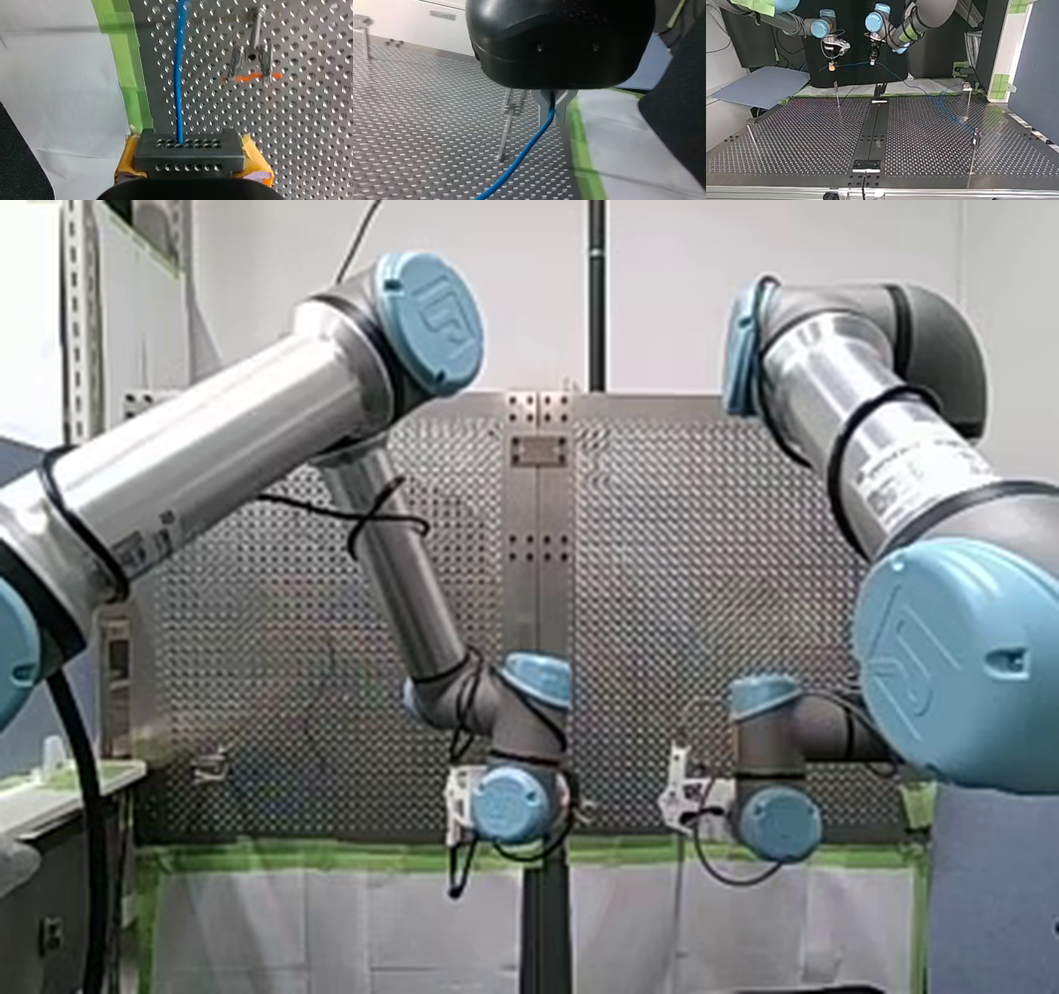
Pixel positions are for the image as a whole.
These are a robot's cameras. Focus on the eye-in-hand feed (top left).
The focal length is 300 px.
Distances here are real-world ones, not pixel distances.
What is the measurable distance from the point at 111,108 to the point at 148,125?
6.7cm

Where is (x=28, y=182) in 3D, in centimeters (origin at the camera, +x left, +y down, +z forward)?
(30.9, 17.2, 63.2)

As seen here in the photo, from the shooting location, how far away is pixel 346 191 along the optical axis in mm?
438

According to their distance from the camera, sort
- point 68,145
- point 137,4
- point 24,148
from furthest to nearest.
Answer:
point 24,148 > point 68,145 > point 137,4

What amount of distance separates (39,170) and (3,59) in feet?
0.87

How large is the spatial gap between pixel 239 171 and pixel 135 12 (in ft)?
1.02

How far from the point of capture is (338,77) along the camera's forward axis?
35.4 centimetres

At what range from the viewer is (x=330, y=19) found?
1.066ft

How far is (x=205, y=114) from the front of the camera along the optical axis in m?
0.43

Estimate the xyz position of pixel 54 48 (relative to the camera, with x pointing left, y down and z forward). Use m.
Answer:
(0.179, -0.075, 0.445)

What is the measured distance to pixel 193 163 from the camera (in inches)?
4.26

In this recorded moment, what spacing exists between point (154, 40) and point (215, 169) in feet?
1.00

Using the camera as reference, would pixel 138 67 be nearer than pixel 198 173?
No

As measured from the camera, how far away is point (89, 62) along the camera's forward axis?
1.444 feet

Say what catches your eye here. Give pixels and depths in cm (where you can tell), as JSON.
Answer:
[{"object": "black perforated block", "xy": [190, 151], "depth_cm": 11.0}, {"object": "orange-marked clip", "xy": [252, 62]}]

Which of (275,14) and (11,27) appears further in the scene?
(11,27)

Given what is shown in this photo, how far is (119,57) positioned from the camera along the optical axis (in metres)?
0.42

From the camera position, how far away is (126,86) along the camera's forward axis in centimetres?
44.1
